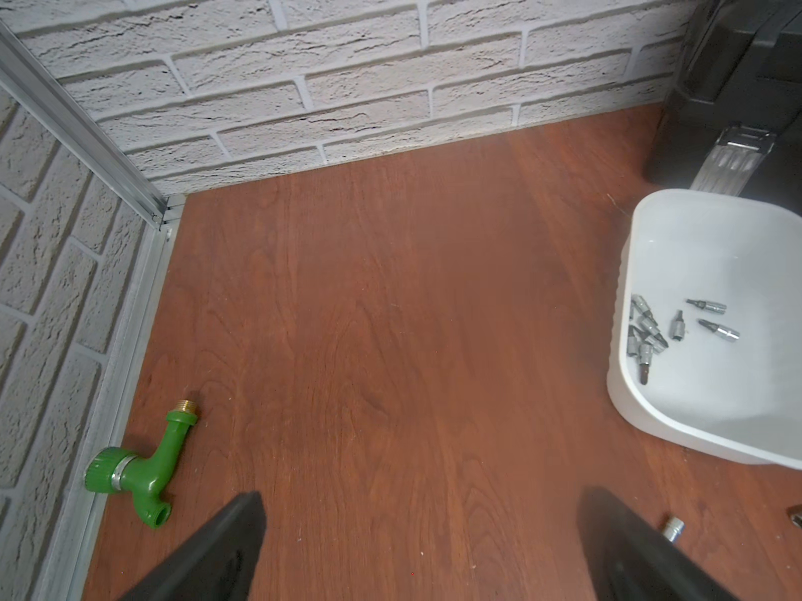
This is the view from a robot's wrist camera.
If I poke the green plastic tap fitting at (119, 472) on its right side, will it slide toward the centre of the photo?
no
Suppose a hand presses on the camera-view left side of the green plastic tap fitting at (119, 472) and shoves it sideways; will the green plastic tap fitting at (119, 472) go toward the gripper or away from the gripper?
toward the gripper
